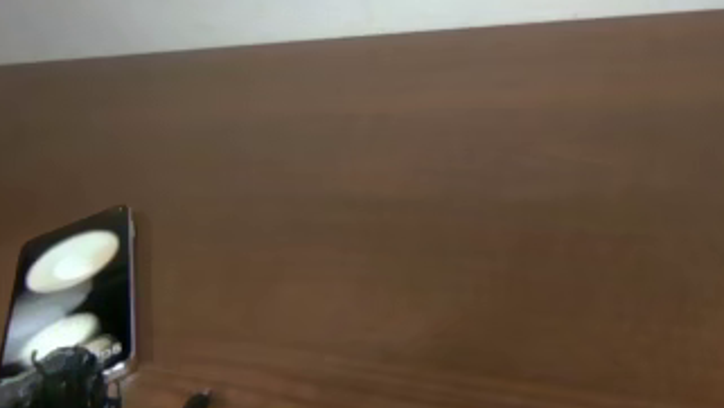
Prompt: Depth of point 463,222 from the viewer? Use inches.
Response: 16.4in

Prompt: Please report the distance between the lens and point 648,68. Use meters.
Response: 0.501m

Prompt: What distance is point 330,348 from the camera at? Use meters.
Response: 0.367m

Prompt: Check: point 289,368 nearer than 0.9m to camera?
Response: Yes

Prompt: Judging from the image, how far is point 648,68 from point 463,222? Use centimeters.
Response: 20.2cm

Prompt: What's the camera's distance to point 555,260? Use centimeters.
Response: 36.7cm

